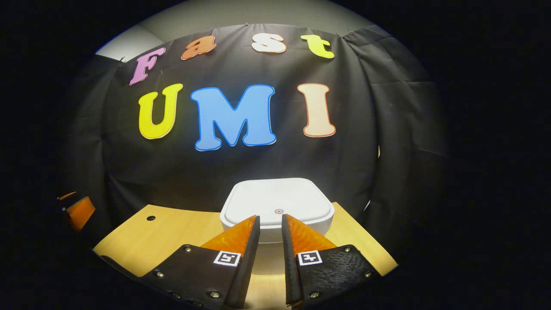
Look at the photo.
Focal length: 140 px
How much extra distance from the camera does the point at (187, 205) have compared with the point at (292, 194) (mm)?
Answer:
The point at (187, 205) is 282 mm farther back.
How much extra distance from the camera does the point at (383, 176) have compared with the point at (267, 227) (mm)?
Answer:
The point at (383, 176) is 387 mm farther back.
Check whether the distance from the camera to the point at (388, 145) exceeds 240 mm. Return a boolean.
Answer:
true
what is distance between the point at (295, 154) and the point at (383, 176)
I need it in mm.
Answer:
Looks like 530 mm.
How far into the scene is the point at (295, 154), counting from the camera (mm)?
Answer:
Roughly 595 mm.
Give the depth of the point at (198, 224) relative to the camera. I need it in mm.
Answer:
Approximately 463 mm.
